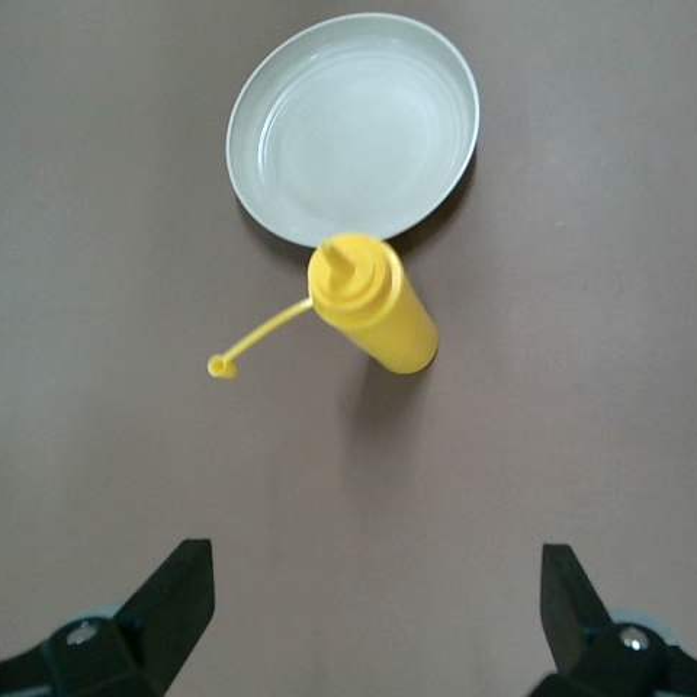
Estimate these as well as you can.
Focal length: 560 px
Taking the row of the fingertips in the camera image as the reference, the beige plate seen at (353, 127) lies above it.
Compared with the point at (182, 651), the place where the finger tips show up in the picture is higher.
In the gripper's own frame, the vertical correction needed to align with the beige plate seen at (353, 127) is 20.3 cm up.
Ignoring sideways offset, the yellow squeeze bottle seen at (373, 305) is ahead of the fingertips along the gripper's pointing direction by 10.9 cm.
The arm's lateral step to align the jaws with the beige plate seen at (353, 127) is 3.8 cm to the left.
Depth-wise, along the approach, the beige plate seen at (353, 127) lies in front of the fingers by 30.6 cm.
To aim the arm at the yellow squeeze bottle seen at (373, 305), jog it 0.9 cm to the left and 6.9 cm up.
